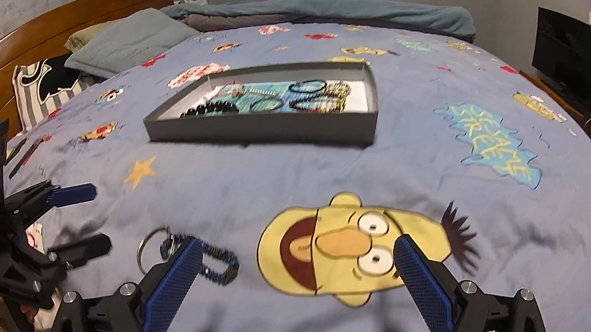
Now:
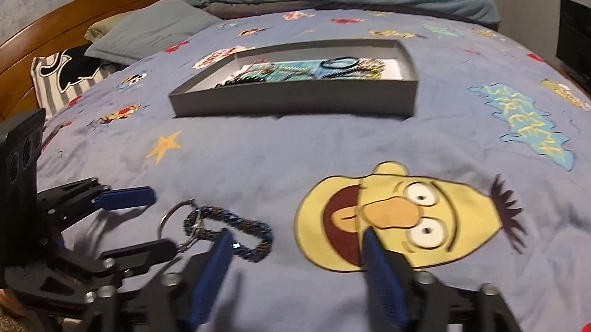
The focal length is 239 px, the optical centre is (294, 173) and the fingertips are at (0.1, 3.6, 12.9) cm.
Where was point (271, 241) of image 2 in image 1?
[237, 267]
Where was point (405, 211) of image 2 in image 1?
[356, 241]
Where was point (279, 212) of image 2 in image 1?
[243, 242]
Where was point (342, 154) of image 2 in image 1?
[301, 187]
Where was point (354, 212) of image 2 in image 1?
[310, 241]
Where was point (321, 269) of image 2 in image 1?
[280, 293]
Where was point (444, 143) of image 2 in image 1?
[400, 173]
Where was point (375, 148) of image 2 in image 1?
[332, 180]
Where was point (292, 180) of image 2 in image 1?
[255, 211]
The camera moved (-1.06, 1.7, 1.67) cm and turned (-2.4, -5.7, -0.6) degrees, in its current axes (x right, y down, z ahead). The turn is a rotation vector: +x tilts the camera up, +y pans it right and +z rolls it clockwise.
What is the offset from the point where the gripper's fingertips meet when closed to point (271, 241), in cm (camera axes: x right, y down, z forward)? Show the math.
Match in image 1: (237, 267)
Lens distortion: too large to triangulate
Depth by eye ≈ 14.3 cm
Right of the camera = (x − centre x) × depth / focal length = (271 − 294) × 14.3 / 239 = -1.4 cm
Down from the camera = (y − centre y) × depth / focal length = (241 − 173) × 14.3 / 239 = 4.1 cm
Offset = (right, down, depth) − fingertips = (-1.4, 4.1, 14.3) − (0.1, 3.6, 12.9) = (-1.5, 0.5, 1.4) cm
Between the fingers? maybe
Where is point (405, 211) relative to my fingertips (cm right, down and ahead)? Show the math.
Match in image 1: (356, 241)
Lens distortion: too large to triangulate
Depth by eye ≈ 13.2 cm
Right of the camera ≈ 6.7 cm
Down from the camera ≈ 2.3 cm
Offset = (right, down, depth) − fingertips = (6.7, 2.3, 13.2) − (0.1, 3.6, 12.9) = (6.6, -1.3, 0.3) cm
Between the fingers? no
